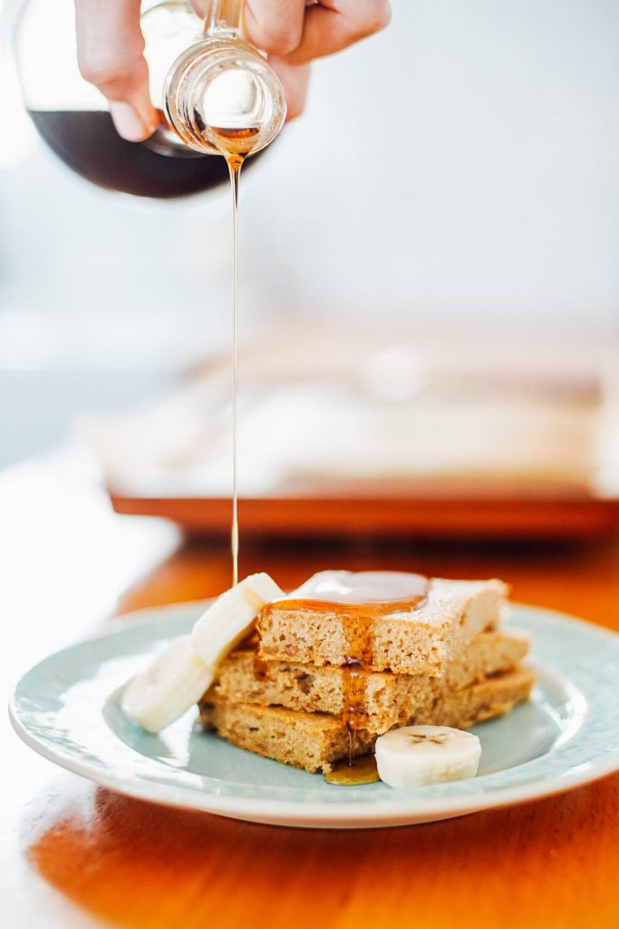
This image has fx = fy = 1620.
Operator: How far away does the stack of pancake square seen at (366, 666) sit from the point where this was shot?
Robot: 19.1 in.
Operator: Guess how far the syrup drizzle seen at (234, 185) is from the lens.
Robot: 19.6 in.
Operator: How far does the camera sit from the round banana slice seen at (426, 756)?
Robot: 17.8 in.
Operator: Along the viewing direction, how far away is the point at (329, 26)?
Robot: 21.2 in.
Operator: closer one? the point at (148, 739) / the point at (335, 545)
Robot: The point at (148, 739).
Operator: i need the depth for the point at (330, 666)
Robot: 19.2 in.
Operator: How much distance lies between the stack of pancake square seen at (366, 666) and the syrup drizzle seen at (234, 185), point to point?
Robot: 6.0 in.
